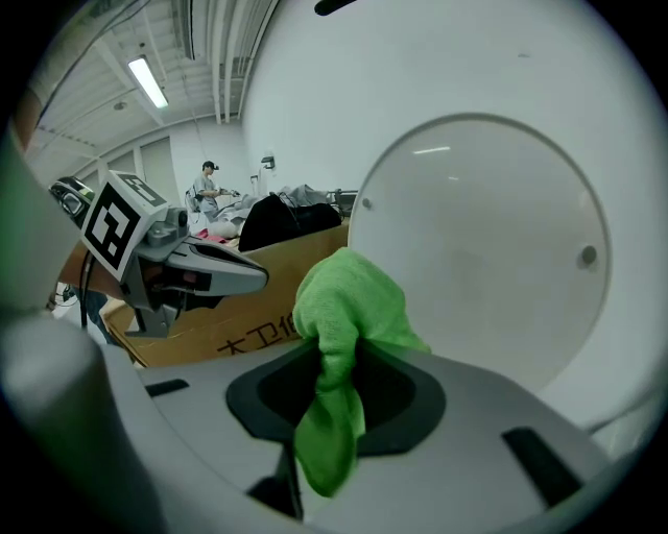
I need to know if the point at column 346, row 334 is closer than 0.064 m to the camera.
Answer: no
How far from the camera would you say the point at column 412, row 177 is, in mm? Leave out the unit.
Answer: 166
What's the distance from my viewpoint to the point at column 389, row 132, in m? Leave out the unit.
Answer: 0.369
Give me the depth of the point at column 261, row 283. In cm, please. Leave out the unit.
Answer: 16.4
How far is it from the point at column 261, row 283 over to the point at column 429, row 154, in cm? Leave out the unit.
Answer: 23.6
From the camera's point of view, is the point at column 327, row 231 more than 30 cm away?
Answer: yes
